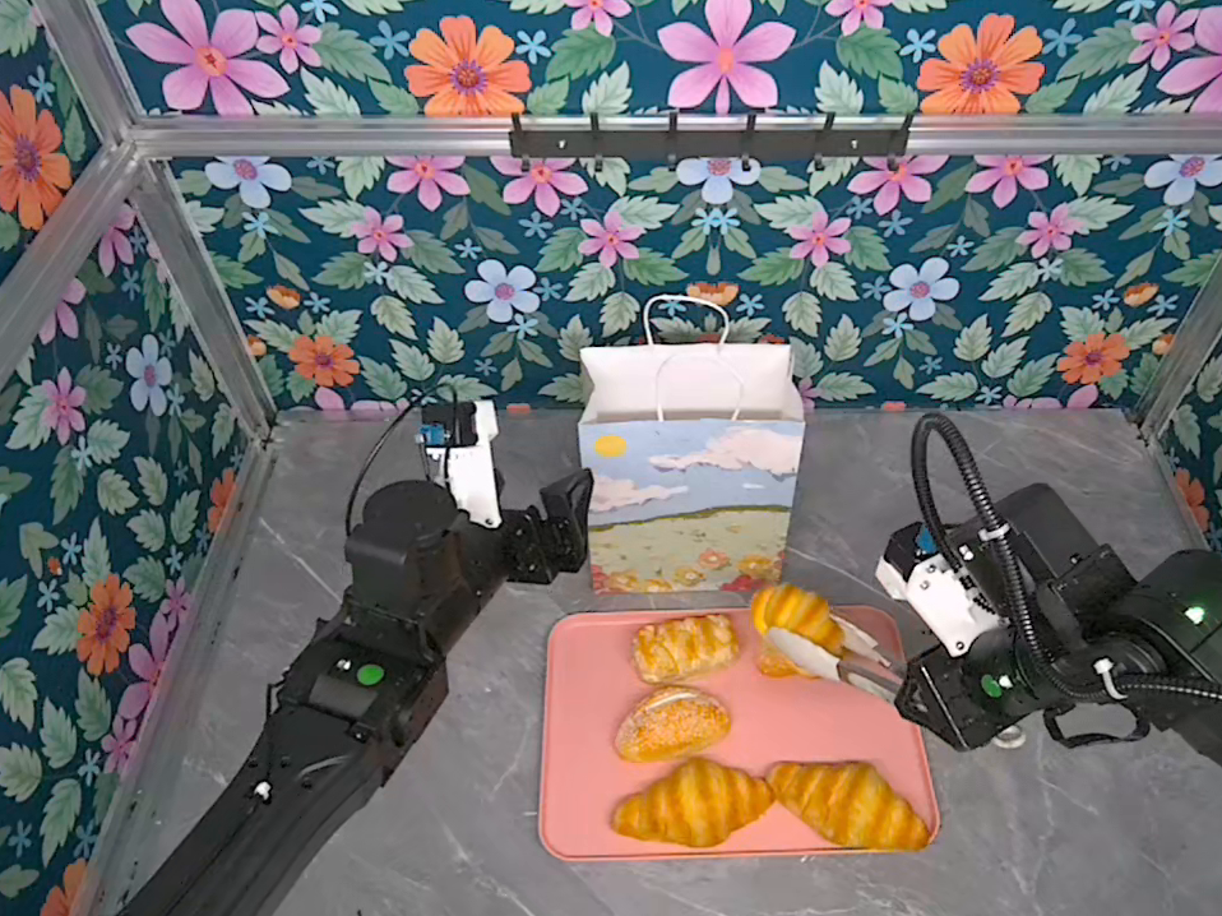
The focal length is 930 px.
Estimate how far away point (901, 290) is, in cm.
111.8
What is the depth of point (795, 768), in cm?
90.6
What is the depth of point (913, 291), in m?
1.13
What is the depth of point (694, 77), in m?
0.92
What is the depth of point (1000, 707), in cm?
59.8
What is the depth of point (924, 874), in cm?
86.6
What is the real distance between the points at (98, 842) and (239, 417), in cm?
54.4
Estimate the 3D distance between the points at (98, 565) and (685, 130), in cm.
74.1
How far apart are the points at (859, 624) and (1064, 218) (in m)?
0.57
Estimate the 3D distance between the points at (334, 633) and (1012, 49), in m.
0.81
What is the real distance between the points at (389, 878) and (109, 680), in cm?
37.0
